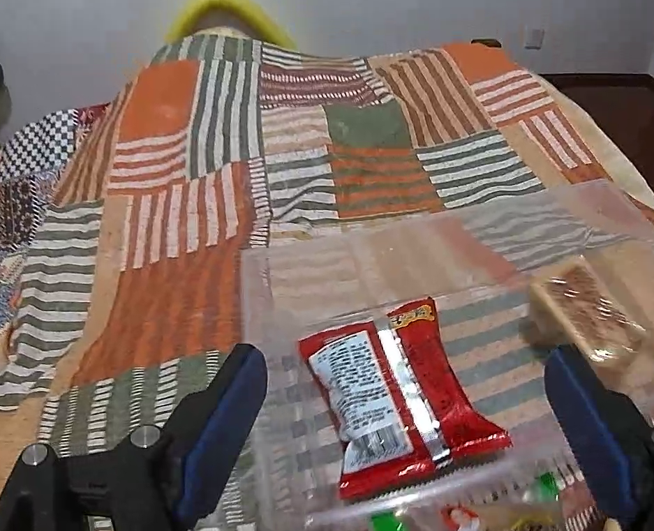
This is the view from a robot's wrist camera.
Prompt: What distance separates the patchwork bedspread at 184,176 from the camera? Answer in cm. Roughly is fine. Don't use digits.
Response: Fifty-one centimetres.

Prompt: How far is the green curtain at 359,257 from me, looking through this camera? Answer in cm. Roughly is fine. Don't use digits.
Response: Not in this picture.

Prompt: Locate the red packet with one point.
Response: 400,400

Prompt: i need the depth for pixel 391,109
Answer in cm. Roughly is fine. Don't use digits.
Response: Fifty-six centimetres.

